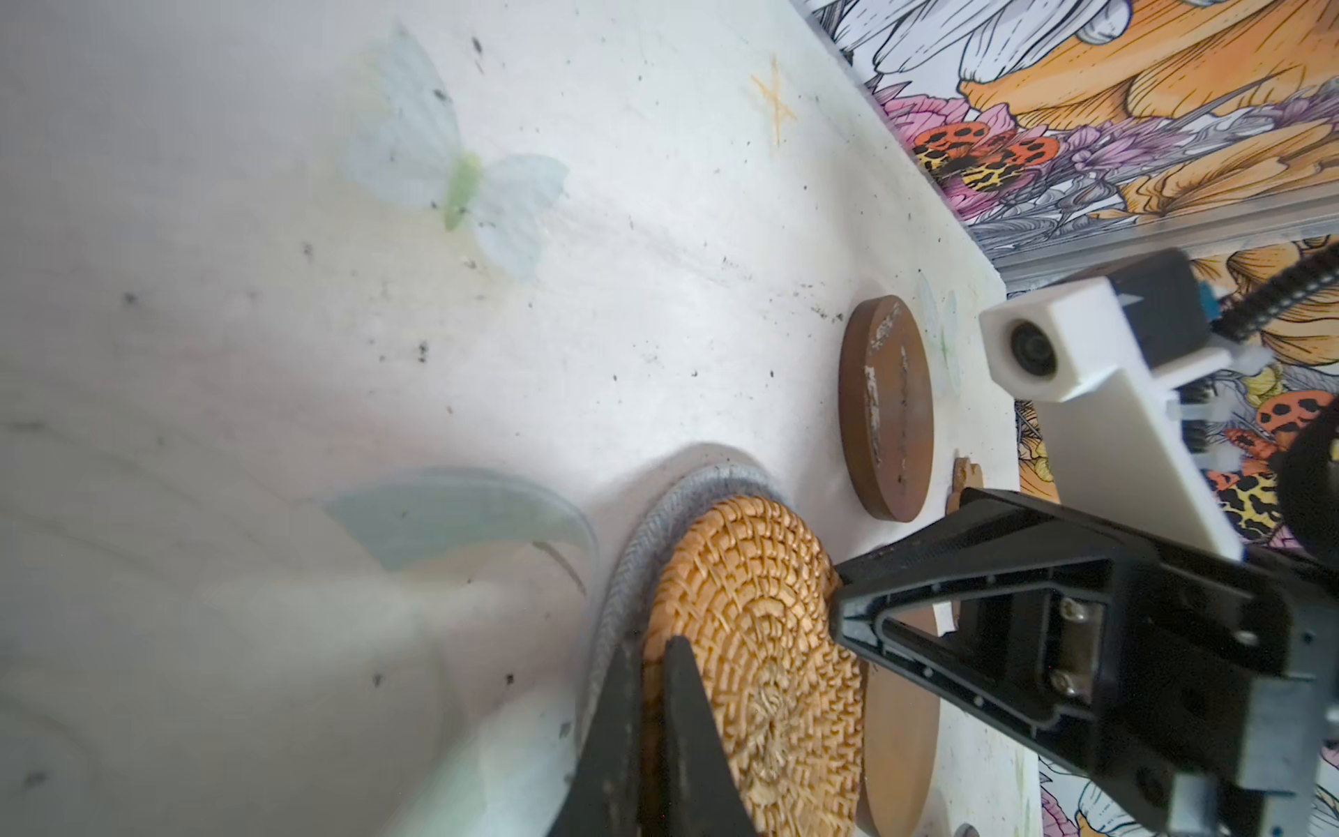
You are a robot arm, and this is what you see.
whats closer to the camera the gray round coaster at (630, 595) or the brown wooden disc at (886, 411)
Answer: gray round coaster
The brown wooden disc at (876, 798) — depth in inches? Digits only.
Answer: 7.6
